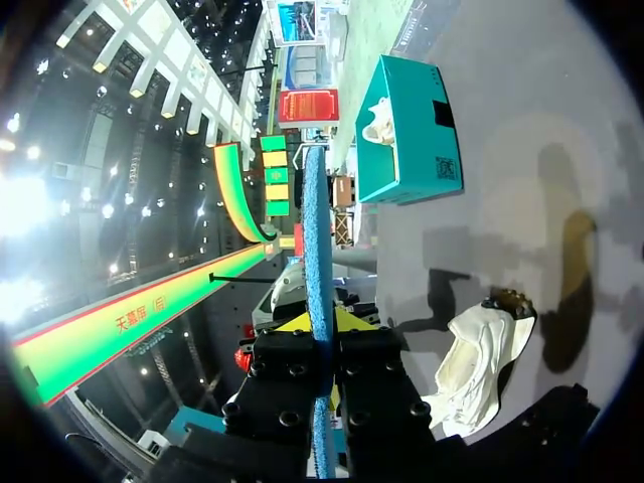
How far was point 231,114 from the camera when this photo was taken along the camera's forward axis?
698.5 cm

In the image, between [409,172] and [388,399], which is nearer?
[388,399]

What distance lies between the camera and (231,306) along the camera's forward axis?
272.97 inches

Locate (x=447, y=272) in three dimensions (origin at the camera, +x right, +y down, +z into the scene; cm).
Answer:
(26.1, 8.8, 40.3)

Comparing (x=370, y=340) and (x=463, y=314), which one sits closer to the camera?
(x=370, y=340)

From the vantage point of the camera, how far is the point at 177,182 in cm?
544.7

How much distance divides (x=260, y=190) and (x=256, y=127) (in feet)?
9.458

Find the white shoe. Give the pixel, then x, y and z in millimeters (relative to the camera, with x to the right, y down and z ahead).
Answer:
(483, 352), at (184, 142, 168)

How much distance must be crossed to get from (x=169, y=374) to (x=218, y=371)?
2.460 metres

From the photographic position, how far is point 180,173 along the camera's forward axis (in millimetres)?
5515

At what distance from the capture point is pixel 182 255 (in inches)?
229.20

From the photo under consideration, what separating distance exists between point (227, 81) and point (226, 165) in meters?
3.786

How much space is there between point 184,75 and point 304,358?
773.2cm

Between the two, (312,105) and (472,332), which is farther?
(312,105)

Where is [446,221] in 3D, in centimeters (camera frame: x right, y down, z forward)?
(25.9, -2.1, 41.0)

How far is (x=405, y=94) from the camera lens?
32.7cm

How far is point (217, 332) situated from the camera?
21.647 feet

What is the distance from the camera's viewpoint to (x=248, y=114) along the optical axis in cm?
751.8
